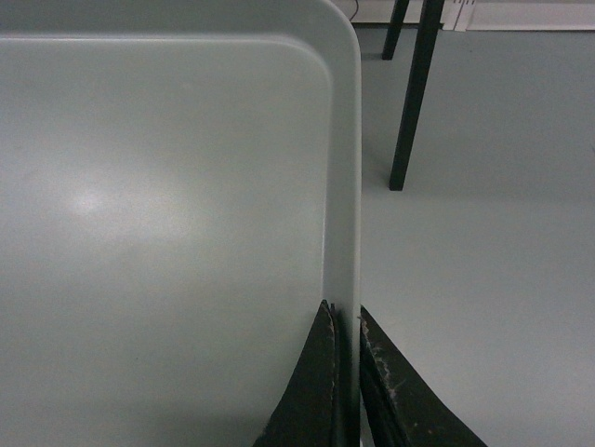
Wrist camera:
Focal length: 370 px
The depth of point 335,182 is 11.4 cm.
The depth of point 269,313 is 10.5 cm.
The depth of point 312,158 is 12.3 cm.
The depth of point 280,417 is 6.3 cm.
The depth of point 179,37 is 14.0 cm.
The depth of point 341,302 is 9.4 cm.
